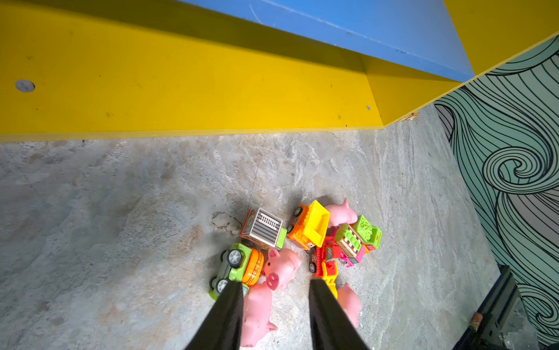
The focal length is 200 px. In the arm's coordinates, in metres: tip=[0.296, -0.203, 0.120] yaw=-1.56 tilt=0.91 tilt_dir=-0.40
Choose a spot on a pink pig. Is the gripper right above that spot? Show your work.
Pink pig: at (282, 265)
Where the gripper would land: (227, 273)
Error right in the image ≈ 0.048 m
Error up in the image ≈ 0.005 m
Image right, in the arm's axes = (cos(yaw), sin(yaw)) = (cos(-1.56), sin(-1.56)) = (0.011, -1.000)
Image up, in the arm's axes = (-sin(yaw), cos(yaw)) = (1.000, 0.011)
Move = error right * image right + error up * image up = 0.048 * (0.011, -1.000) + 0.005 * (1.000, 0.011) = (0.006, -0.048) m
New position = tip + move = (0.296, -0.203) + (0.006, -0.048) = (0.302, -0.251) m
Length of the move = sqrt(0.006^2 + (-0.048)^2) = 0.048 m
Lined up (within 0.02 m)? 0.048 >= 0.02, so no
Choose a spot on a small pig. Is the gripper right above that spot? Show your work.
Small pig: at (342, 214)
Where the gripper would land: (227, 273)
Error right in the image ≈ 0.137 m
Error up in the image ≈ 0.057 m
Image right, in the arm's axes = (cos(yaw), sin(yaw)) = (cos(-1.56), sin(-1.56)) = (0.011, -1.000)
Image up, in the arm's axes = (-sin(yaw), cos(yaw)) = (1.000, 0.011)
Move = error right * image right + error up * image up = 0.137 * (0.011, -1.000) + 0.057 * (1.000, 0.011) = (0.059, -0.136) m
New position = tip + move = (0.296, -0.203) + (0.059, -0.136) = (0.355, -0.339) m
Length of the move = sqrt(0.059^2 + (-0.136)^2) = 0.148 m
Lined up (within 0.02 m)? 0.148 >= 0.02, so no
